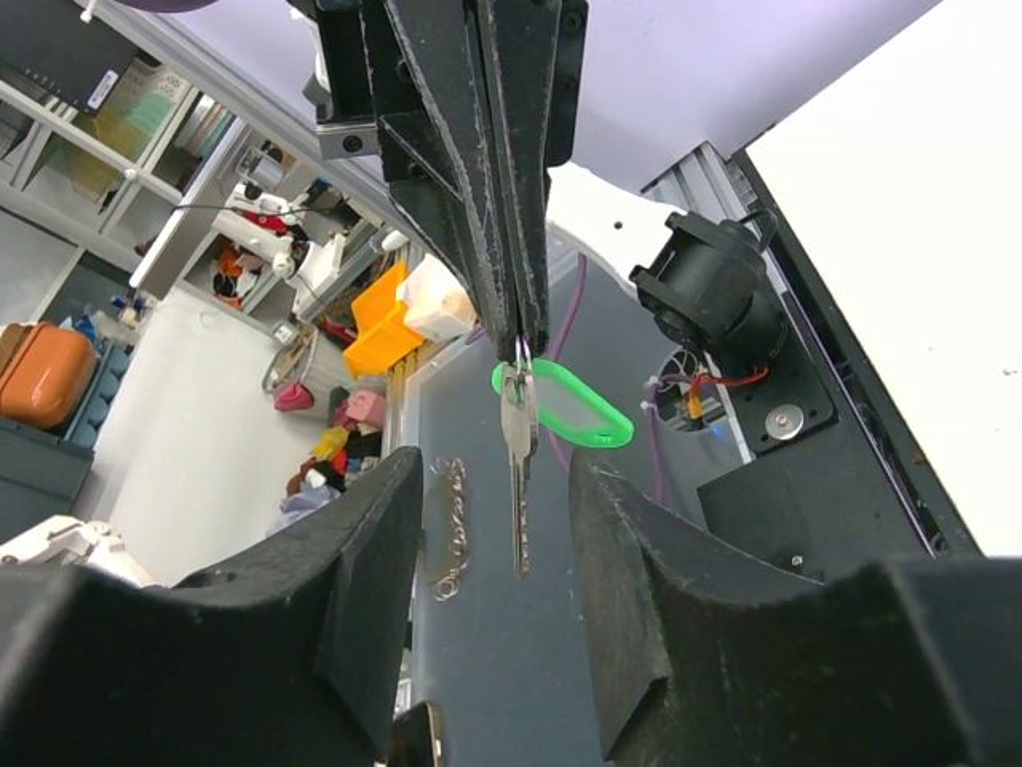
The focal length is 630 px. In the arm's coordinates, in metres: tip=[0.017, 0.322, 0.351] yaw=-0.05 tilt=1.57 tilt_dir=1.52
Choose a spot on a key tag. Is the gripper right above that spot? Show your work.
Key tag: pixel (577, 414)
Where the gripper would land: (956, 711)
Offset right in the picture ≈ 0.015 m, ignoring height (the point only appears left of the landing spot because of the viewpoint)
Offset up in the picture ≈ 0.013 m
Picture right, in the arm's axes = (cos(yaw), sin(yaw)) = (cos(-0.05), sin(-0.05)) = (0.999, -0.050)
Picture up, in the arm's axes = (-sin(yaw), cos(yaw)) = (0.050, 0.999)
Move = offset right * picture right + offset up * picture up = 0.015 * (0.999, -0.050) + 0.013 * (0.050, 0.999) = (0.016, 0.012) m
New position = tip + move = (0.017, 0.322) + (0.016, 0.012) = (0.033, 0.334) m
Length of the move = sqrt(0.016^2 + 0.012^2) = 0.02000 m
Lined up (within 0.02 m)? 0.02000 >= 0.02, so no
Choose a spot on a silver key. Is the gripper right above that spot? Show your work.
Silver key: pixel (519, 414)
Where the gripper would land: (956, 711)
Offset right in the picture ≈ 0.012 m, ignoring height (the point only appears left of the landing spot because of the viewpoint)
Offset up in the picture ≈ 0.006 m
Picture right, in the arm's axes = (cos(yaw), sin(yaw)) = (cos(-0.05), sin(-0.05)) = (0.999, -0.050)
Picture up, in the arm's axes = (-sin(yaw), cos(yaw)) = (0.050, 0.999)
Move = offset right * picture right + offset up * picture up = 0.012 * (0.999, -0.050) + 0.006 * (0.050, 0.999) = (0.012, 0.005) m
New position = tip + move = (0.017, 0.322) + (0.012, 0.005) = (0.029, 0.327) m
Length of the move = sqrt(0.012^2 + 0.005^2) = 0.013 m
Lined up (within 0.02 m)? 0.013 < 0.02, so yes
